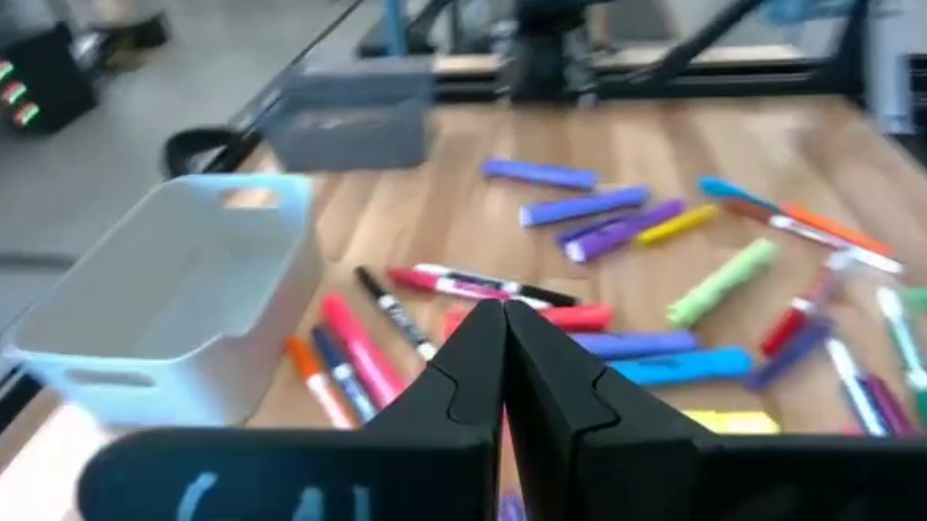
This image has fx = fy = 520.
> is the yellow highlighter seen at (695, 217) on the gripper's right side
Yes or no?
Yes.
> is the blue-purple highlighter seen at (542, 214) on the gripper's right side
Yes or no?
Yes.
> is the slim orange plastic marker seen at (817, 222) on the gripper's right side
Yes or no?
Yes.
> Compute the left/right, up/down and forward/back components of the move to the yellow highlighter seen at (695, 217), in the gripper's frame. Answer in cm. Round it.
Measured from the fingertips in the gripper frame, the yellow highlighter seen at (695, 217) lies 19 cm right, 8 cm down and 34 cm forward.
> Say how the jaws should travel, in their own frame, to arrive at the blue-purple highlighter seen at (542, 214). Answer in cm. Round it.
Move 6 cm right, 9 cm down and 36 cm forward.
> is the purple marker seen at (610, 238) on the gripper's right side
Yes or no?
Yes.
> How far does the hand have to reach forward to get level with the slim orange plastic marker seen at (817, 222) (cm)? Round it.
Close to 32 cm.
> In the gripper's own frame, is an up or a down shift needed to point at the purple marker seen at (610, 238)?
For pointing at the purple marker seen at (610, 238), the required vertical shift in the tool frame is down.
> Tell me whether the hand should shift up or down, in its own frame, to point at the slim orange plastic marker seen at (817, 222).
It's down.
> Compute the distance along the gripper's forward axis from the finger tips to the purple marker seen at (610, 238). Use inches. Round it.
Around 13 in forward.
